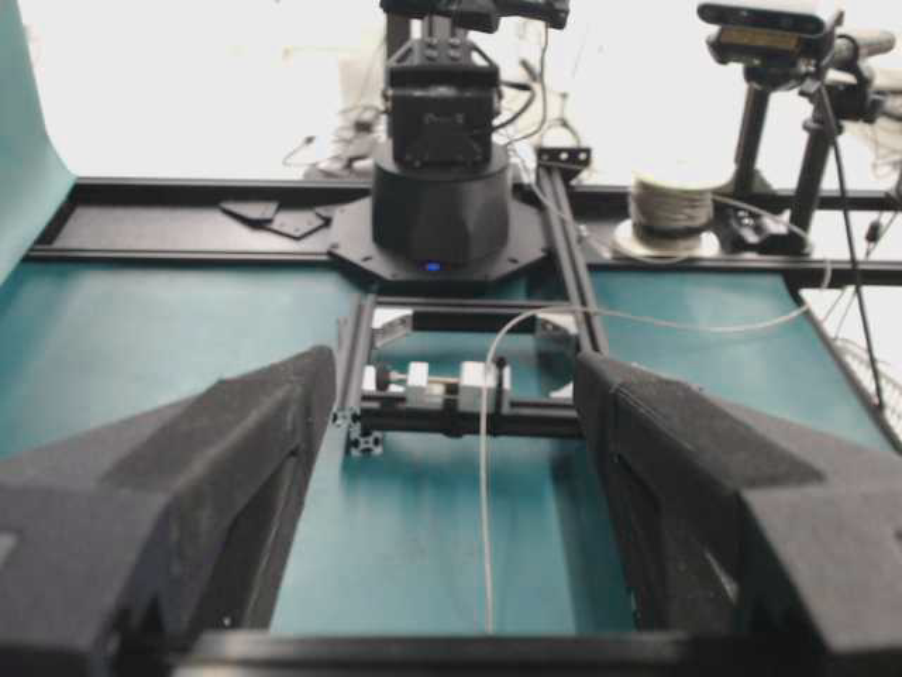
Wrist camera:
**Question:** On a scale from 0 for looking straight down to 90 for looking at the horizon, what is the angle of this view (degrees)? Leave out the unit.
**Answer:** 57

